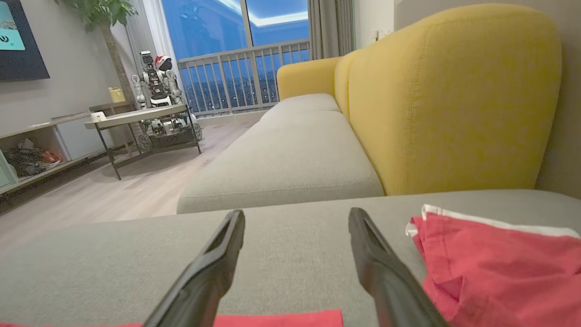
Operator: Under 1000 mm from the camera, the yellow backrest at 451,88?
Robot: Yes
Operator: Under 970 mm from the camera, the spot at 51,89?
Robot: No
Operator: Under 500 mm from the camera, the spot at 287,161?
Robot: No
Operator: Under 1000 mm from the camera, the spot at 303,63?
Robot: No
